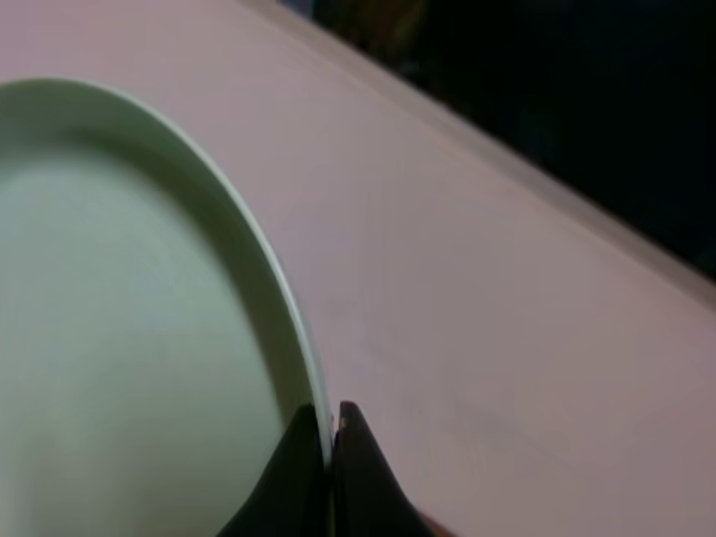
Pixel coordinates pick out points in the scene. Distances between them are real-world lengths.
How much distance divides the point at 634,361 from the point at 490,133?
276 mm

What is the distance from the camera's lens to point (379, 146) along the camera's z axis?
51.3 cm

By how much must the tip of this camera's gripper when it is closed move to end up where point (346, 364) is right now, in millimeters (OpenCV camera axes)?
(-5, 69, 427)

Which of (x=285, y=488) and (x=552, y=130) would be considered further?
(x=552, y=130)

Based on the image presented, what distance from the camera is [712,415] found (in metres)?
0.509

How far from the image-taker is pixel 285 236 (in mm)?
512

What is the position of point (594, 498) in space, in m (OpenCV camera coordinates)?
(0.243, 0.238, 0.518)

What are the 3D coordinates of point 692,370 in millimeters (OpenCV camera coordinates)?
(336, 103, 511)

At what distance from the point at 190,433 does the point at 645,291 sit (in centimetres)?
52.5

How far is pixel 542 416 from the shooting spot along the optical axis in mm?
512

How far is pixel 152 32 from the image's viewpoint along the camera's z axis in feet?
1.683

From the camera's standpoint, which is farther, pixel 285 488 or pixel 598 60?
pixel 598 60

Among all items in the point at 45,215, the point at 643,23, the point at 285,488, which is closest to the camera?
the point at 285,488

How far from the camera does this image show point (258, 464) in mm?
105

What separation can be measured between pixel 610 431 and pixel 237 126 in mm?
499

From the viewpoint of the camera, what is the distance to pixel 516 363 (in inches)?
20.08

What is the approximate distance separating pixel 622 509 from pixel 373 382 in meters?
0.284

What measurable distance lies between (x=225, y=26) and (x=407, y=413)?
465 mm

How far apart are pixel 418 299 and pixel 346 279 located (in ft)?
0.253

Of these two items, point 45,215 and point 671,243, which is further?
point 671,243

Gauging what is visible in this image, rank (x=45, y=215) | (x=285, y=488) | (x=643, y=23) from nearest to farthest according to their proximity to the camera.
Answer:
(x=285, y=488)
(x=45, y=215)
(x=643, y=23)

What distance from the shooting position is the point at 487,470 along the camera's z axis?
52.4 centimetres

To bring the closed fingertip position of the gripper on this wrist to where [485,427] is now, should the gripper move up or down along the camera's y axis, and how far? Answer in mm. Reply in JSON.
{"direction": "down", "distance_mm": 132}

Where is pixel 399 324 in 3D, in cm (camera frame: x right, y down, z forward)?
(4.2, 5.8, 51.3)

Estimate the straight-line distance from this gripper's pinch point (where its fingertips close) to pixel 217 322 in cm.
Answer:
3.6

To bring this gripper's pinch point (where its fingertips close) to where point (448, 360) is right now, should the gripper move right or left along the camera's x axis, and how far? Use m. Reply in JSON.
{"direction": "right", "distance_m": 0.101}

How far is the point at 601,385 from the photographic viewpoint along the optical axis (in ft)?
1.669
